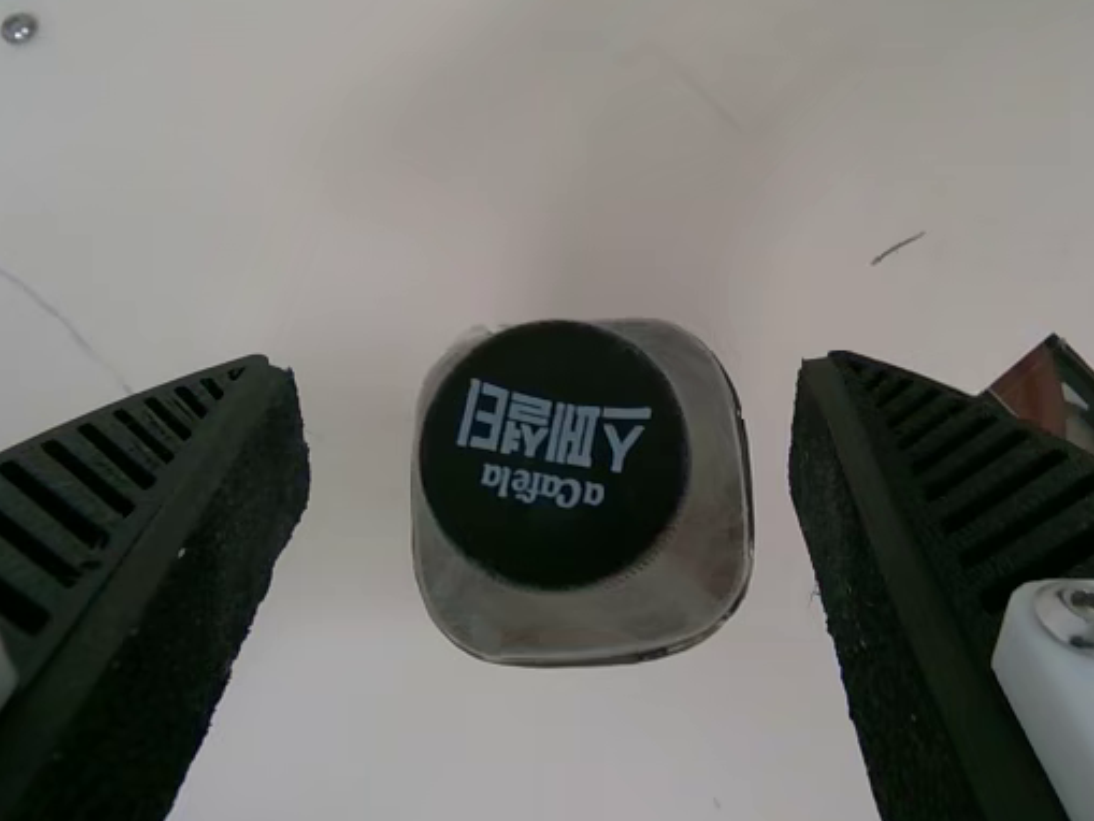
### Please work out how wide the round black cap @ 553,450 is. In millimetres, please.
37 millimetres

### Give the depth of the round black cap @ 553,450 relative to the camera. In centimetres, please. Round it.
12 centimetres

